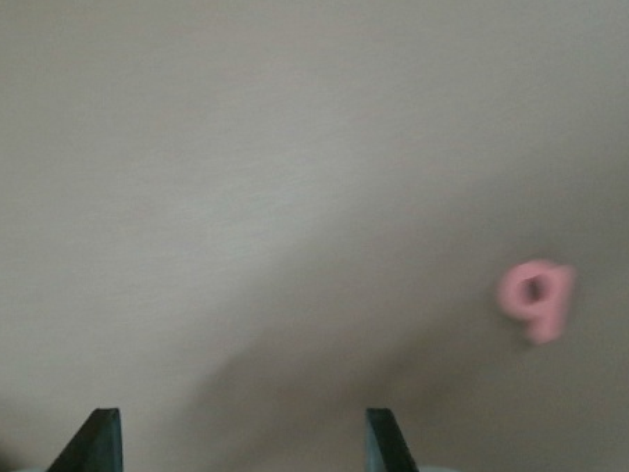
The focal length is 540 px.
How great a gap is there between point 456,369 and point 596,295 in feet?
0.23

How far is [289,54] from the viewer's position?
24.4cm

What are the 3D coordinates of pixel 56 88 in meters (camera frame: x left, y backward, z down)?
(0.121, -0.242, -0.069)

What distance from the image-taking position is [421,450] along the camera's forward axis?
0.24 metres

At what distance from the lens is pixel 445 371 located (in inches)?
9.56

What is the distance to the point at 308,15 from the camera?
0.24 meters

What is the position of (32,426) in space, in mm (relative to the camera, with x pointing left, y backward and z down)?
(129, -239, 88)

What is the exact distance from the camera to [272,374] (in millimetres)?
241

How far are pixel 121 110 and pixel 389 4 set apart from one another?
5.20 inches

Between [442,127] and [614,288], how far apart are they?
10.3cm

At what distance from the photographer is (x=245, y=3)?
9.61 inches

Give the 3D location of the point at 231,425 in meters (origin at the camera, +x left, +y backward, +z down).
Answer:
(0.038, -0.241, 0.085)

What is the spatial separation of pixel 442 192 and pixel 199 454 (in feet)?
0.53

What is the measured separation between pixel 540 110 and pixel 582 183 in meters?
0.04

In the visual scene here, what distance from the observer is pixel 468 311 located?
0.24 metres

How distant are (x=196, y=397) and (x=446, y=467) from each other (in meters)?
0.12

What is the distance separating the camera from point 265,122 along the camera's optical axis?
0.798 ft

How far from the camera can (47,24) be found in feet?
0.80
